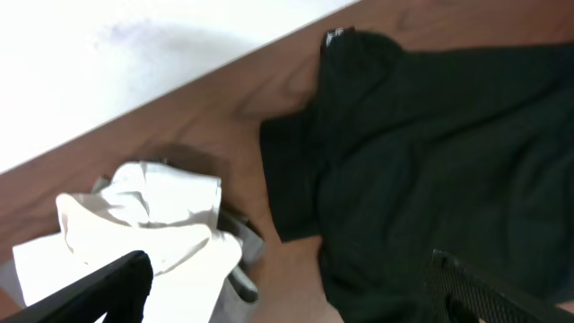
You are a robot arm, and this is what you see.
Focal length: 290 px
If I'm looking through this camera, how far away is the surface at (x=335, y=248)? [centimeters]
40.8 cm.

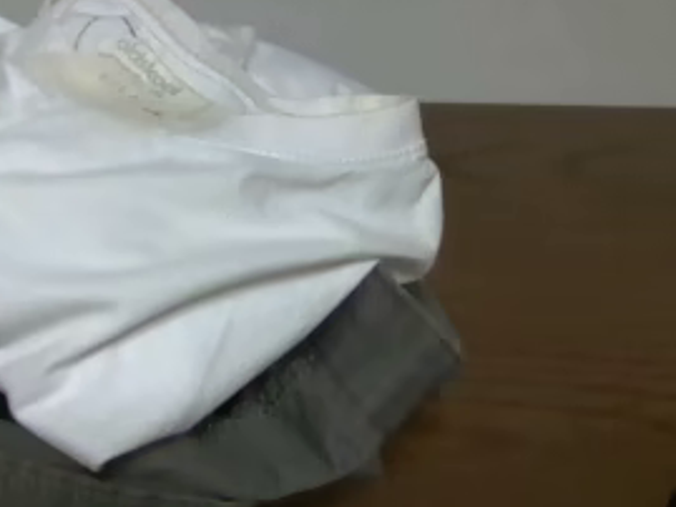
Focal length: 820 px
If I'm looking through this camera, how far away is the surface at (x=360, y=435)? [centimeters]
26.2 cm.

